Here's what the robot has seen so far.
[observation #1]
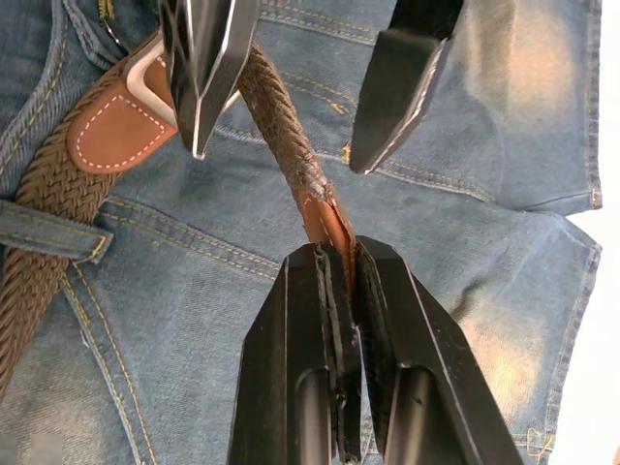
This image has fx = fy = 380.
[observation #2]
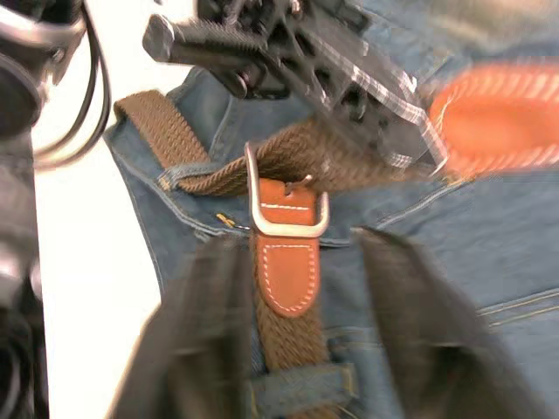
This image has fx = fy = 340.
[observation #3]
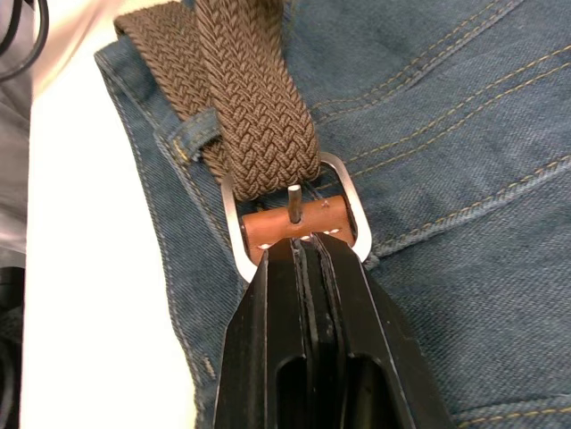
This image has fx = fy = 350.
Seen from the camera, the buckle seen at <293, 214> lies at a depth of 10 centimeters.
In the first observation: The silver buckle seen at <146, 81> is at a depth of 15 centimeters.
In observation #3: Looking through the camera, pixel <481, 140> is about 11 centimeters away.
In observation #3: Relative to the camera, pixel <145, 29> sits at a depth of 14 centimeters.
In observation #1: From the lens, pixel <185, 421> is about 20 centimeters away.
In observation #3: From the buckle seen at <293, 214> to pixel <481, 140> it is 7 centimeters.
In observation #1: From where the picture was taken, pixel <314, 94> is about 23 centimeters away.
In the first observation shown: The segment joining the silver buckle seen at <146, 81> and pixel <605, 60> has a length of 48 centimeters.
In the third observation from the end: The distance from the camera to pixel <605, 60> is 41 centimeters.
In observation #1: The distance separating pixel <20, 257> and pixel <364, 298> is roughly 14 centimeters.
